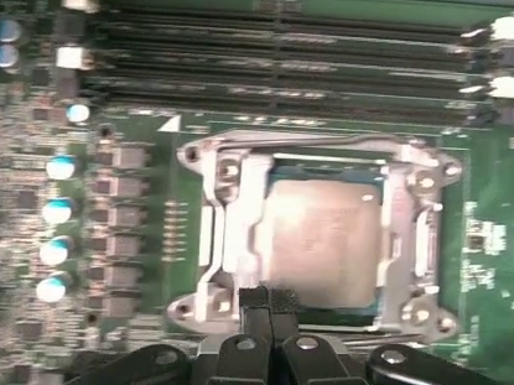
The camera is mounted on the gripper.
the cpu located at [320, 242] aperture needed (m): 0.044
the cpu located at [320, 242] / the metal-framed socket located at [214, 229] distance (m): 0.037
